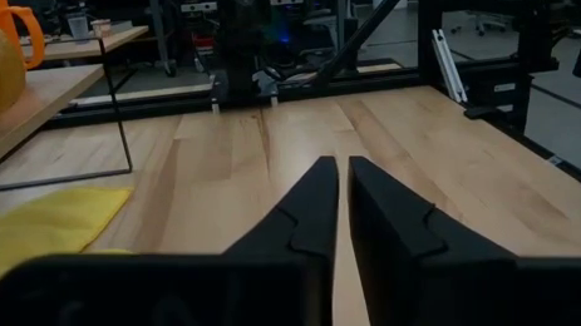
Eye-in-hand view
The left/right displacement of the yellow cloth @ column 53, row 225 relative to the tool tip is 0.282 meters left.
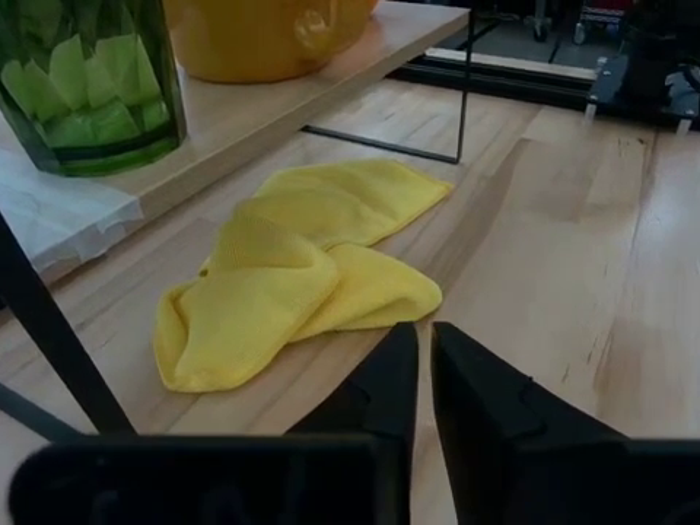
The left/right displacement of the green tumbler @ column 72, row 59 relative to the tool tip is 0.120 meters left.
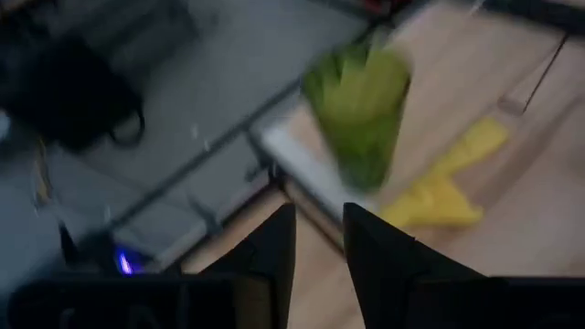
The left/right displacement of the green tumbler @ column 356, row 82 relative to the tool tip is 0.044 meters right.
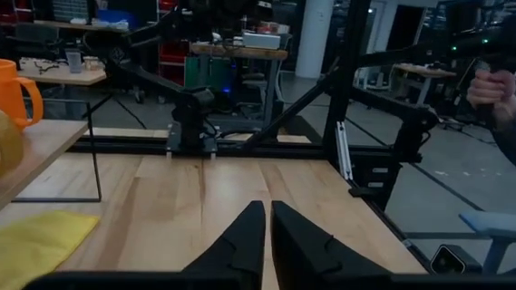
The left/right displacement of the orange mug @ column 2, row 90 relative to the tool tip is 0.303 meters left.
